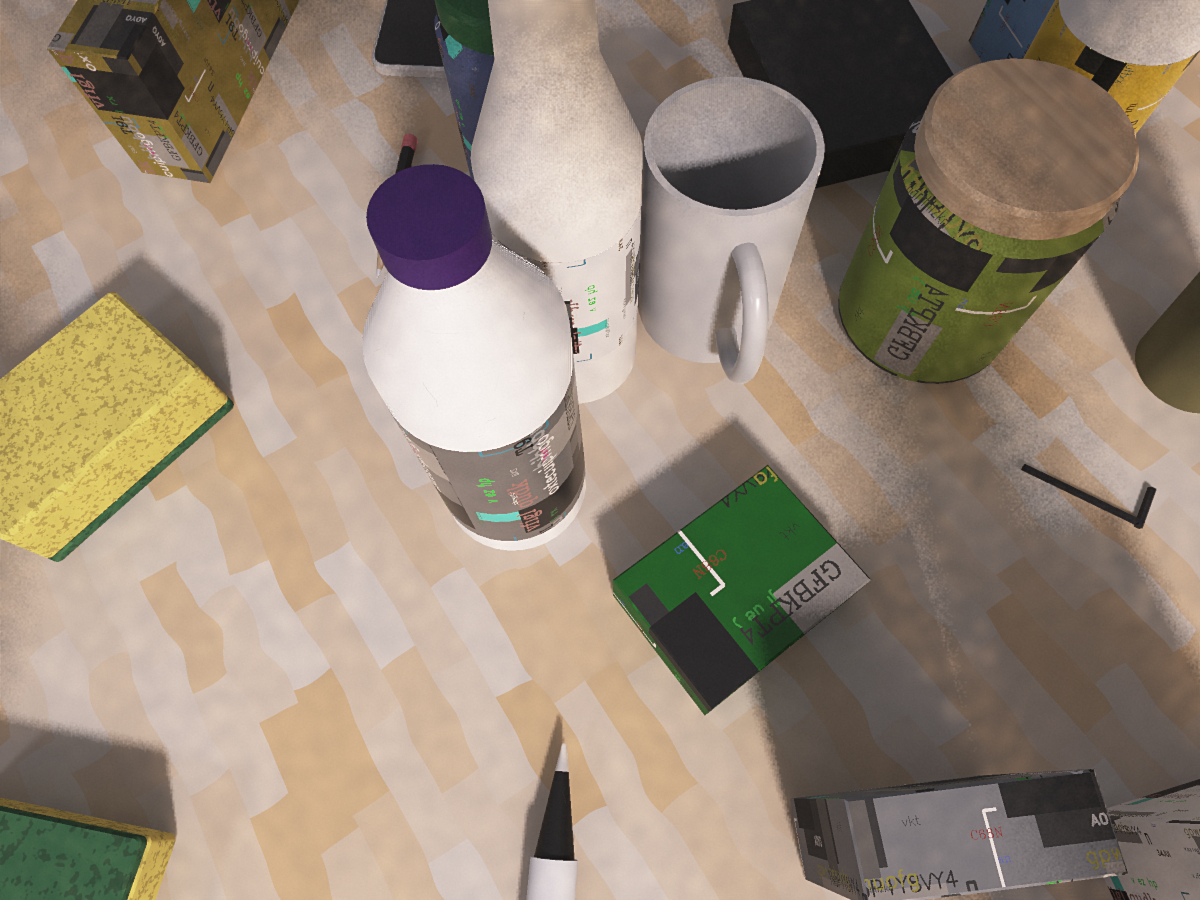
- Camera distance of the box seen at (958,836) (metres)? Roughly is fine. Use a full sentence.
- The camera is separated from the box seen at (958,836) by 0.24 m.
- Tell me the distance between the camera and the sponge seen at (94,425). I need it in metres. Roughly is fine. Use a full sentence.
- The depth of the sponge seen at (94,425) is 0.36 m.
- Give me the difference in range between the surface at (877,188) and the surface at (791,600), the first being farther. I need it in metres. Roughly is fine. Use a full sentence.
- The surface at (877,188) is farther from the camera than the surface at (791,600) by 0.12 m.
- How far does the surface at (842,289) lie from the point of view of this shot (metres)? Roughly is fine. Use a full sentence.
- The distance from the camera to the surface at (842,289) is 0.41 m.
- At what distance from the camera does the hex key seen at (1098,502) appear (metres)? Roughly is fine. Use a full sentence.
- The hex key seen at (1098,502) appears at a camera distance of 0.37 m.
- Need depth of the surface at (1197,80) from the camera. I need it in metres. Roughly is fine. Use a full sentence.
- The range from the camera to the surface at (1197,80) is 0.47 m.
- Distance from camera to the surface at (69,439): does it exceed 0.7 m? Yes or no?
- no
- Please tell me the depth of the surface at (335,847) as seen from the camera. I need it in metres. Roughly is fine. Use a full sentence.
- Measured from the camera, the surface at (335,847) is 0.33 m away.
